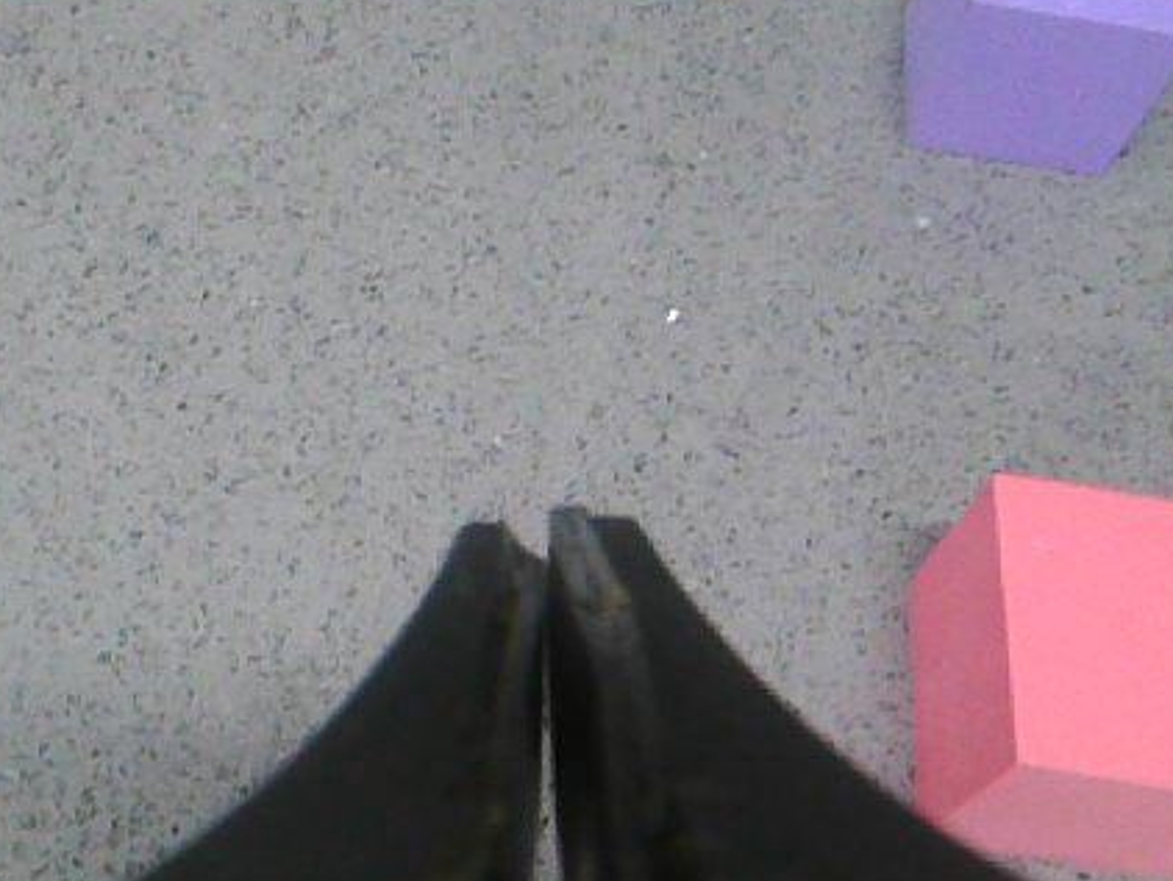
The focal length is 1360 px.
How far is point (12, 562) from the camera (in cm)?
31.6
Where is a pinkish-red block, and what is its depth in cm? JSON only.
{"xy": [1113, 673], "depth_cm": 26.1}
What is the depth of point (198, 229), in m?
0.374
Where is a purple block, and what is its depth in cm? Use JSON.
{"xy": [1052, 20], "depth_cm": 36.9}
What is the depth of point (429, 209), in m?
0.385
